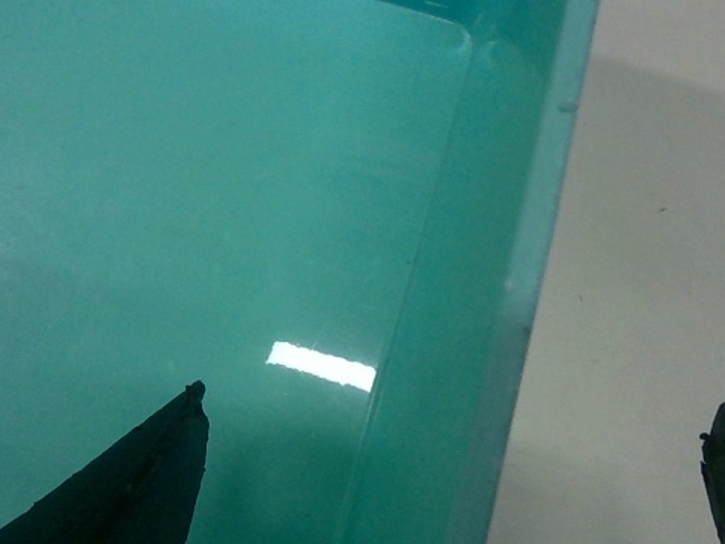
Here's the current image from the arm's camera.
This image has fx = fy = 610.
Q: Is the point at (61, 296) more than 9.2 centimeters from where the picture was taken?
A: yes
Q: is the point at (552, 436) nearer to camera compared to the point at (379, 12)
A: yes
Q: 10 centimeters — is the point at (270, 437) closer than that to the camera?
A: no
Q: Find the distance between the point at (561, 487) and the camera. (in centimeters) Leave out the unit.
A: 15.0
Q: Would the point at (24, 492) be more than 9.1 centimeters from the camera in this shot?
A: yes
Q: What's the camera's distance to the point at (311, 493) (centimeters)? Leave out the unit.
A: 15.1
